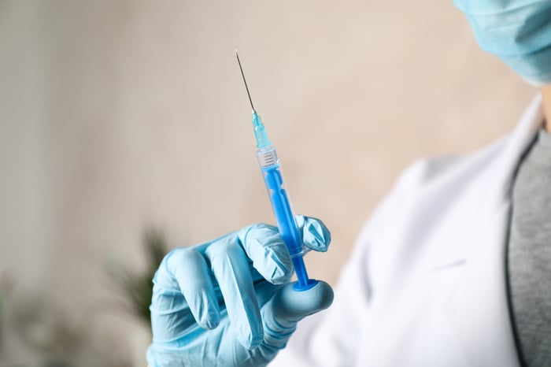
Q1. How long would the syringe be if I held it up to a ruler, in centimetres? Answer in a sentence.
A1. The maximum extent of the syringe is roughly 13.1cm.

